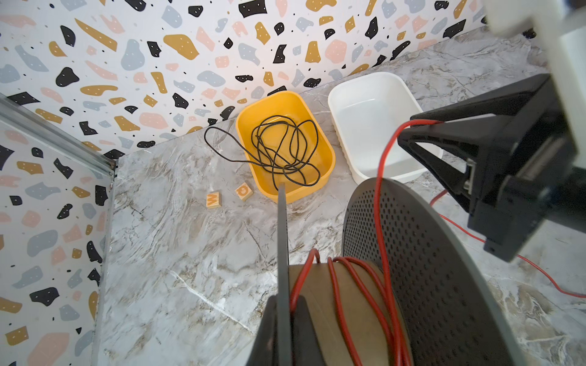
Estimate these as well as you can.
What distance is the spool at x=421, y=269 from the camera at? 0.089 m
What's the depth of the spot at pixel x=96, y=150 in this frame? 0.558 m
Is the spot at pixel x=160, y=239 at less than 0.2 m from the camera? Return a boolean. false
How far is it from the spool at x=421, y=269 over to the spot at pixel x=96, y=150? 0.758 m
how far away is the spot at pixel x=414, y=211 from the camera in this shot 0.094 m
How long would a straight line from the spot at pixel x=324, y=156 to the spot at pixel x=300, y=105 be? 0.132 m
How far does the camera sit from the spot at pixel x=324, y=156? 0.437 m
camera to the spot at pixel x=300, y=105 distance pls 0.476 m
